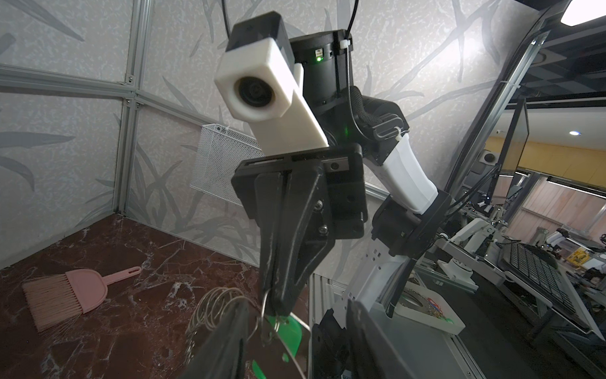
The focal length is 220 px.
Prompt: Can you tell how much farther the camera is from the surface at [208, 51] than from the surface at [339, 199]?
Response: 48.1 cm

Prompt: Length of the straight line joining the surface at [168, 355] and the surface at [208, 51]?
Response: 73.3 cm

Prompt: Determine the distance from the surface at [37, 3] to the surface at [497, 27].
Response: 106.4 cm

Prompt: Could you estimate how far the surface at [497, 27] is from the camera?
Response: 61.6 cm

Prompt: Assess if the surface at [316, 222] is at a larger distance from the camera than the surface at [168, 355].
Response: no

Prompt: Give the depth of the surface at [508, 274] relative to the camera.
Response: 48.7 cm

Prompt: Range to the surface at [37, 3]?
Response: 41.4 cm

